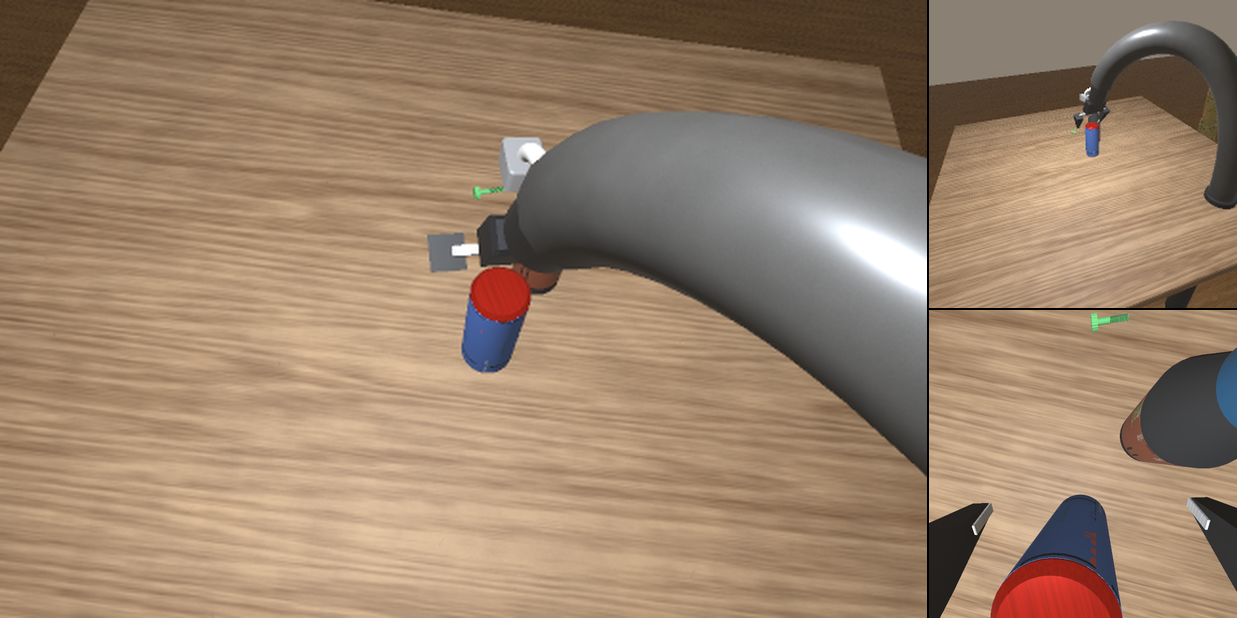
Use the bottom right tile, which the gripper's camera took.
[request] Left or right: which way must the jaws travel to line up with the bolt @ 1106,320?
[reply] right
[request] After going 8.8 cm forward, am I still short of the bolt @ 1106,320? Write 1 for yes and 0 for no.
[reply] 1
